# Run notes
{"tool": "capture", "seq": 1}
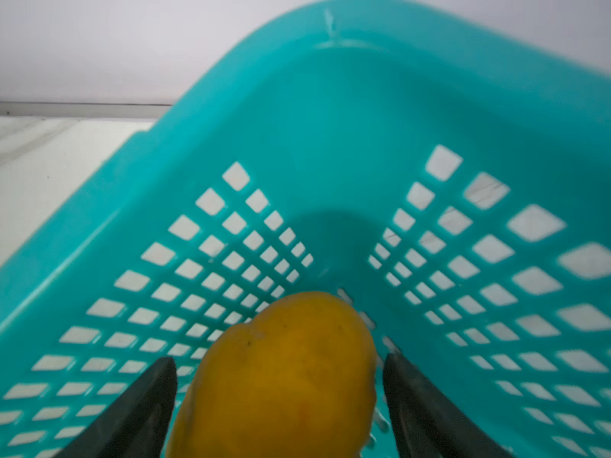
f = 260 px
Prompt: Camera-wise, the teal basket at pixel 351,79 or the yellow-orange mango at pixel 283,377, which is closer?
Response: teal basket

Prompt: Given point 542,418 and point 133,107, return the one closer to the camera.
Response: point 542,418

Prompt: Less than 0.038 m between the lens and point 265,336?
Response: no

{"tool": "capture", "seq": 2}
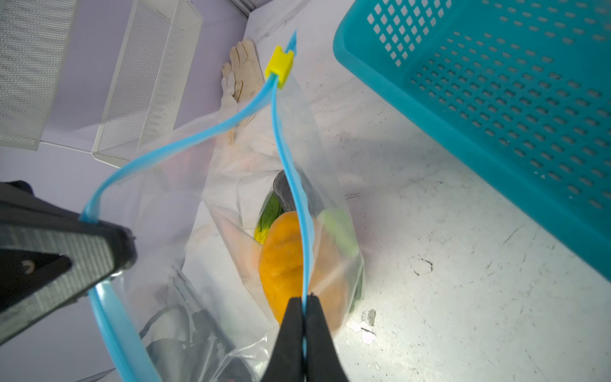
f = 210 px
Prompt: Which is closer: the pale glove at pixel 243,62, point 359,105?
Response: point 359,105

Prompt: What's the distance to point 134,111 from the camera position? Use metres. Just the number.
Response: 0.474

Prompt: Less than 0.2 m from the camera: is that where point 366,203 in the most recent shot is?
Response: no

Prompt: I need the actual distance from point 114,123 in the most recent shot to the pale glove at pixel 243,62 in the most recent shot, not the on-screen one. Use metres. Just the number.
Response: 0.316

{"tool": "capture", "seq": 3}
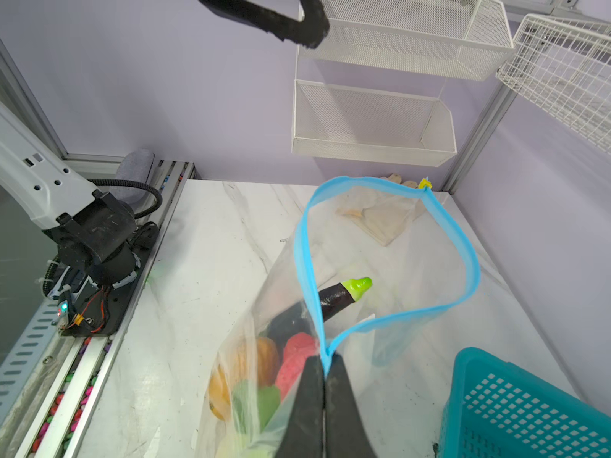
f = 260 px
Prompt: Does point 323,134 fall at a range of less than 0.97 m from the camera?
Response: yes

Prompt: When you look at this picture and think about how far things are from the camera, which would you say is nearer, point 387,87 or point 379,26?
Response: point 379,26

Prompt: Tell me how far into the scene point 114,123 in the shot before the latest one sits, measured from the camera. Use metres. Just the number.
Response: 0.457

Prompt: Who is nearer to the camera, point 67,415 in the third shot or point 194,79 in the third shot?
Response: point 67,415 in the third shot

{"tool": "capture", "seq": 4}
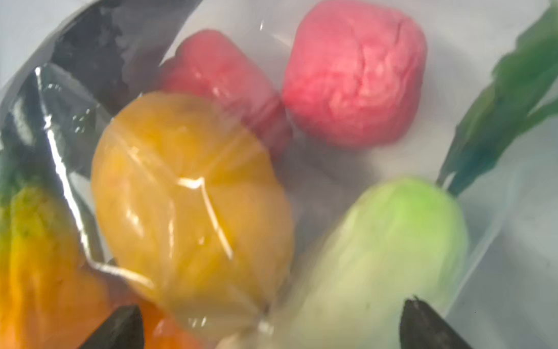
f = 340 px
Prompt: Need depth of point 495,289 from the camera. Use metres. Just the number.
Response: 0.151

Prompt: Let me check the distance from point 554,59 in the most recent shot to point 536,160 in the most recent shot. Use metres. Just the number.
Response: 0.056

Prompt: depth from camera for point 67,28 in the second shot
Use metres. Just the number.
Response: 0.319

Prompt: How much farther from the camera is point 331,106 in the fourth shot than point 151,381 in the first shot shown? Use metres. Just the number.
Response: 0.066

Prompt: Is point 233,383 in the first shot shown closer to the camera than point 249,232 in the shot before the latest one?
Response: yes

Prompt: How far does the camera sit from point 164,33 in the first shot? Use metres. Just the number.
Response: 0.162

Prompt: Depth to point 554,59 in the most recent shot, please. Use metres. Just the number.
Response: 0.176

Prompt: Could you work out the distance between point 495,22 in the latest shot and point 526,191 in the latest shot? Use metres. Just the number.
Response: 0.095

